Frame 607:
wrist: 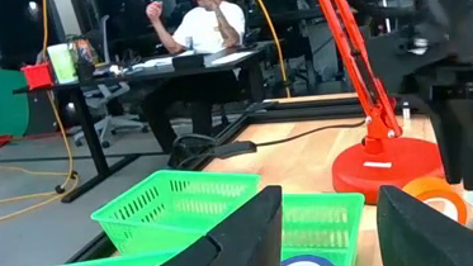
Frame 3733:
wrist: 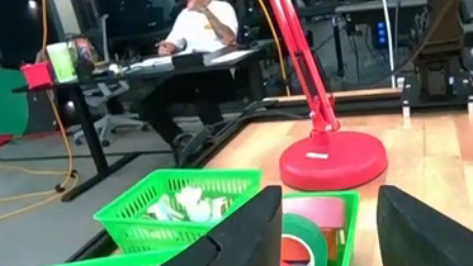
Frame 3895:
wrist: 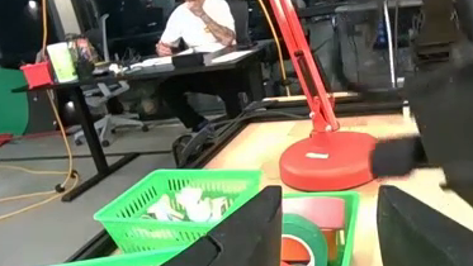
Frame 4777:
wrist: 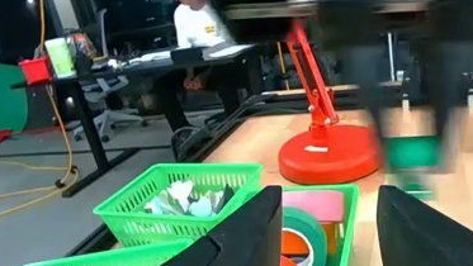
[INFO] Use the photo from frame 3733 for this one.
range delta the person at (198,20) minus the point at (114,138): -141.0 centimetres
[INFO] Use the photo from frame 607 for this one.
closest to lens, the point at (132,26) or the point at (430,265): the point at (430,265)
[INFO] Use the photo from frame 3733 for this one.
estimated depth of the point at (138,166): 316.2 centimetres
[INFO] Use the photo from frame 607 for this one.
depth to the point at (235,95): 225.2 centimetres
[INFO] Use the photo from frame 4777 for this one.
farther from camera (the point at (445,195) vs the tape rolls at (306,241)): the point at (445,195)
